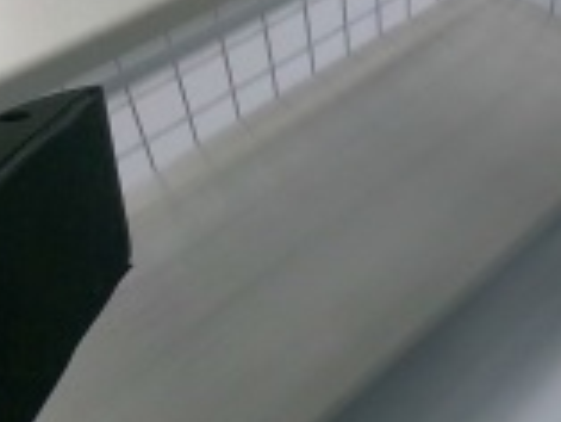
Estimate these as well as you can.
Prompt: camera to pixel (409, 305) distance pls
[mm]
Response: The camera is 321 mm from pixel (409, 305).

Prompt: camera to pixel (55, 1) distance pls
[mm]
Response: The camera is 158 mm from pixel (55, 1).

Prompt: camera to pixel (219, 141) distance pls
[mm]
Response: The camera is 400 mm from pixel (219, 141).

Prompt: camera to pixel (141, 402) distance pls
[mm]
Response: The camera is 312 mm from pixel (141, 402).

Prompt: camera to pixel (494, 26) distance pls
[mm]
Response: The camera is 436 mm from pixel (494, 26).

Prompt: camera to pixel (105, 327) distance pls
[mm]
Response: The camera is 337 mm from pixel (105, 327).

